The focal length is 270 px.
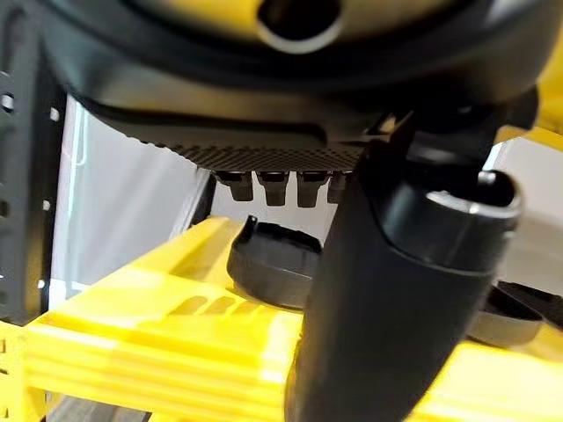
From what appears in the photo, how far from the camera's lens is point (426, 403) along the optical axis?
8.03 inches

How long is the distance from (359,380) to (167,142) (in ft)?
0.27

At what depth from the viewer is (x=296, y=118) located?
56 millimetres

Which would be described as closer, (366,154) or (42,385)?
(366,154)

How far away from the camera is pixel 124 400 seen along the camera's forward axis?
213 mm

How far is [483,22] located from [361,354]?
7.4 centimetres

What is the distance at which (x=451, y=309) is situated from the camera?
2.40 inches

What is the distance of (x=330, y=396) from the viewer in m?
0.08

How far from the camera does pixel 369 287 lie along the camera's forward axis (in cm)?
6.5

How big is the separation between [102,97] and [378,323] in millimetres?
78

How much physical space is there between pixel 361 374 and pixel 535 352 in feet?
1.26

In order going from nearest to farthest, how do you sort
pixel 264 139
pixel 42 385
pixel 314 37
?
pixel 314 37
pixel 264 139
pixel 42 385

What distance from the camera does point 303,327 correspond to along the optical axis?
3.57 inches

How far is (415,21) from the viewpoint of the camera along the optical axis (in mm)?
40

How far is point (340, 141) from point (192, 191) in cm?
66.9

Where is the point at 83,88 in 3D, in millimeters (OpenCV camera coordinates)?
(-41, -26, 52)

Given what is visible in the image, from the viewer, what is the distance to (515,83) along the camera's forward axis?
48 mm

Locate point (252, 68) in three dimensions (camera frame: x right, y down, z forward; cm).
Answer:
(-0.7, -2.7, 4.6)

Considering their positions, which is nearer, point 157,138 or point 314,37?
point 314,37

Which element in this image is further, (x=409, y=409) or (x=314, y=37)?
(x=409, y=409)

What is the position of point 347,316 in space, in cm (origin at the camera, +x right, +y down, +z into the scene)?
(1.4, 2.5, 7.0)

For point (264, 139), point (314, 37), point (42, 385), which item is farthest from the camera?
point (42, 385)
